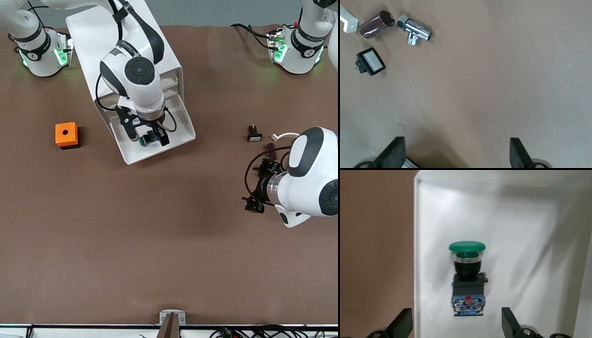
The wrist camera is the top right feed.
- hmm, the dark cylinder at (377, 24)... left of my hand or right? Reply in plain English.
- With respect to the fingers, the dark cylinder at (377, 24) is located on the left.
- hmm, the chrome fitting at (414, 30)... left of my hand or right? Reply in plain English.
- With respect to the fingers, the chrome fitting at (414, 30) is located on the left.
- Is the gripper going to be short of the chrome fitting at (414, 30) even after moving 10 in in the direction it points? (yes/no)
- No
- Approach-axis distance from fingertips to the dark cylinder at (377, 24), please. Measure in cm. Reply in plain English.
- The approach-axis offset between the TCP and the dark cylinder at (377, 24) is 15.0 cm.
